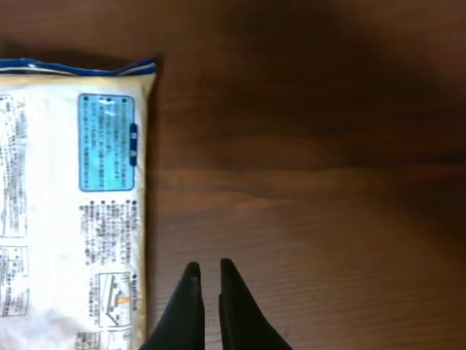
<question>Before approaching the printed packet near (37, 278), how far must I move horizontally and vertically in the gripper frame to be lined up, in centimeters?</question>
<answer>left: 10.2 cm and down: 6.7 cm</answer>
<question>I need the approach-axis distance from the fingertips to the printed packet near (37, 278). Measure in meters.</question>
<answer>around 0.076 m</answer>
